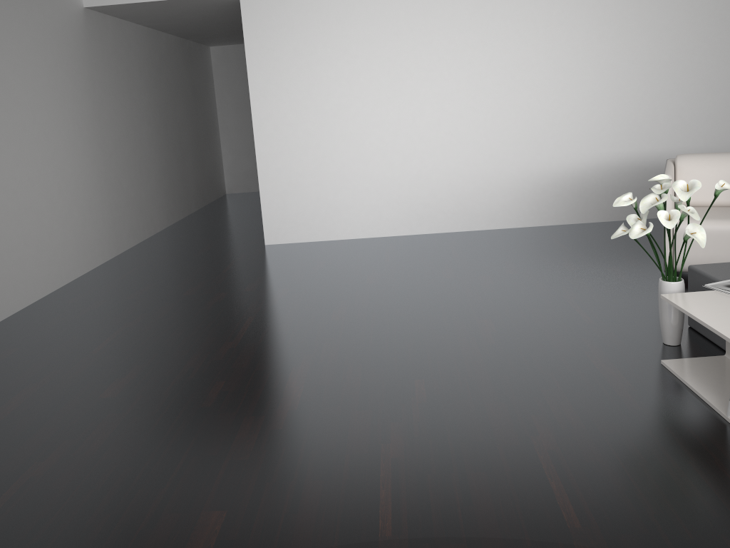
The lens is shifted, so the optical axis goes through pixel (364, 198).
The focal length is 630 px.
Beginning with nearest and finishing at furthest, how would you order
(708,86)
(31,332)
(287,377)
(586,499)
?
(586,499) < (287,377) < (31,332) < (708,86)

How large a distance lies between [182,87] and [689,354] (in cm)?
689

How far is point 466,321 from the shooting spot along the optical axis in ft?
11.3

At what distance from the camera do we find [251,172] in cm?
980

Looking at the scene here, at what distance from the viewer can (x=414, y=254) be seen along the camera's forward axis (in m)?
5.05

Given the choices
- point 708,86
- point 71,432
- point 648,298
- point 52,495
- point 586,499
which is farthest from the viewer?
point 708,86

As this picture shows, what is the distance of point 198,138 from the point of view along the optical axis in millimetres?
8646

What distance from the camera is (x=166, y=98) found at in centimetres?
751

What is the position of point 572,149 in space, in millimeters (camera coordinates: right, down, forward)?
(1852, -439, 5612)

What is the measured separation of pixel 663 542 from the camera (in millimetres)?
1684

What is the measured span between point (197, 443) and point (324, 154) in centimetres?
358

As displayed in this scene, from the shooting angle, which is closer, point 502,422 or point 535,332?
point 502,422

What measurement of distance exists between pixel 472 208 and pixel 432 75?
4.10ft

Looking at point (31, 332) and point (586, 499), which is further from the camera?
point (31, 332)

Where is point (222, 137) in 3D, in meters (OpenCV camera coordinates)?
(-2.22, -0.95, 9.74)

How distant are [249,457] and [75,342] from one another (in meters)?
1.85

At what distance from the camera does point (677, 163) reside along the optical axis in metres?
4.32

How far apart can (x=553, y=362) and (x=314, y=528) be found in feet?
4.72

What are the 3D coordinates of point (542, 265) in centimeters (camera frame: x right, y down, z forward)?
(125, 47, 443)

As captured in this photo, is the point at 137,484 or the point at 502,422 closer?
the point at 137,484

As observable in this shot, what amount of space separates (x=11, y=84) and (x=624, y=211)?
5.08m

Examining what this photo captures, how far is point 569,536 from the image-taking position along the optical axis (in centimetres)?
173

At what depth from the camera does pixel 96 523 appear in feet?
6.41
